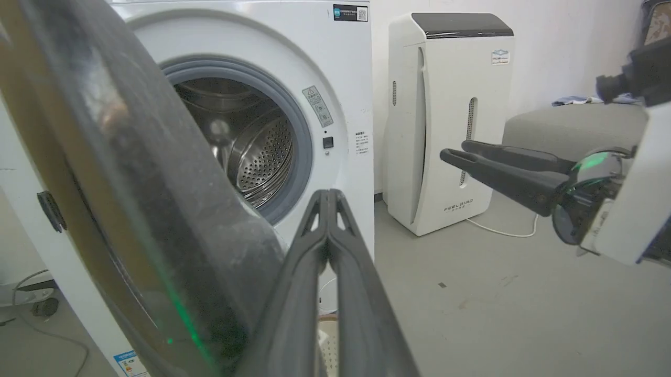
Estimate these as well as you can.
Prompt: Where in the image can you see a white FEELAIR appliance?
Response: (x=451, y=131)

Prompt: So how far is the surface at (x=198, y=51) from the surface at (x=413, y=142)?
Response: 67.1 centimetres

